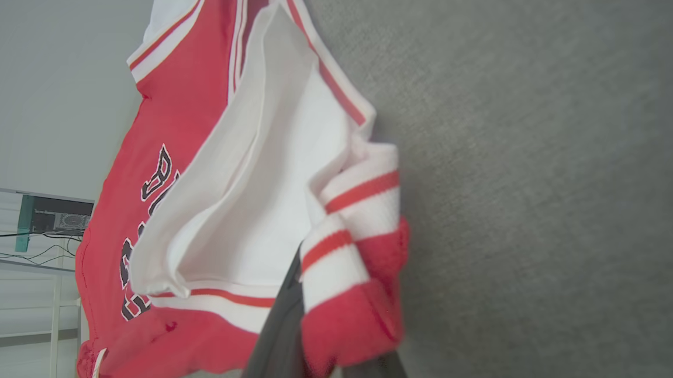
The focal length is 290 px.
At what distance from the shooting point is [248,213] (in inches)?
4.65

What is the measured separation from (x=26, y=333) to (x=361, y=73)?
92.23 inches

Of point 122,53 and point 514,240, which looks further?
point 122,53

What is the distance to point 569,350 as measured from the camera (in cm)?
6.2

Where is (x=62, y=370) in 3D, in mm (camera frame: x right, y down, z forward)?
(-1595, 1049, 1431)

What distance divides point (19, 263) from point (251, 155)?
66.68 inches

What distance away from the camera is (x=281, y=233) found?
0.114m

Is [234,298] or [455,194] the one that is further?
[234,298]

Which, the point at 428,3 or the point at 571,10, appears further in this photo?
the point at 428,3

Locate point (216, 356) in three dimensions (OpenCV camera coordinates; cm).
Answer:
(-5.9, 8.2, 13.0)

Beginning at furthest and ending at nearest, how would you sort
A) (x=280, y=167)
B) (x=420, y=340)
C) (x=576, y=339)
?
(x=280, y=167) → (x=420, y=340) → (x=576, y=339)

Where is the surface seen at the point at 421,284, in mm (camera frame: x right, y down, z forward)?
(25, 29, 84)

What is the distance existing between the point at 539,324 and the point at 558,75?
0.195 feet

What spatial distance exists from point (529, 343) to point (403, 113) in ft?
0.241

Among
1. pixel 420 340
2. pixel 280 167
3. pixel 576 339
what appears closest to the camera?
pixel 576 339

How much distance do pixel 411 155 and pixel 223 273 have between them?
0.314 ft

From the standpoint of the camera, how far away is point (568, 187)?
0.067 metres

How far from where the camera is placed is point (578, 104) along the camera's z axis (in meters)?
0.069

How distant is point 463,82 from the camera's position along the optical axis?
0.087 metres

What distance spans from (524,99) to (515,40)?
0.68 inches

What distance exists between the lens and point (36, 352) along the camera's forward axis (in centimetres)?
140.2

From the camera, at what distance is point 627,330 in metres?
0.057

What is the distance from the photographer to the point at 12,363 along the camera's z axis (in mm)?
1319
